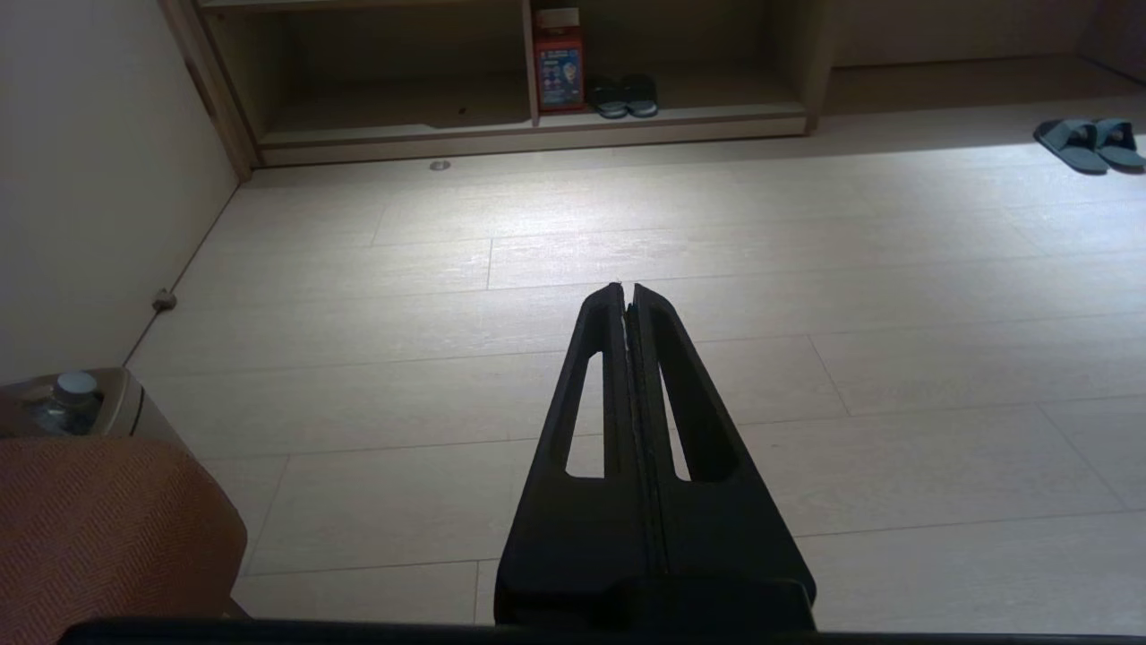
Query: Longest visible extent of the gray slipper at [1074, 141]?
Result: It comes to about 0.195 metres.
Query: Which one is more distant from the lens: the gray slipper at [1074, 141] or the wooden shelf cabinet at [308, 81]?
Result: The wooden shelf cabinet.
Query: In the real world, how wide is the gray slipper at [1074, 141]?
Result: Maybe 0.129 metres.
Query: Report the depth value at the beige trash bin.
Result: That's 0.699 metres.
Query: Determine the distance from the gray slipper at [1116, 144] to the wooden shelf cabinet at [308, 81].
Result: Roughly 2.425 metres in a straight line.
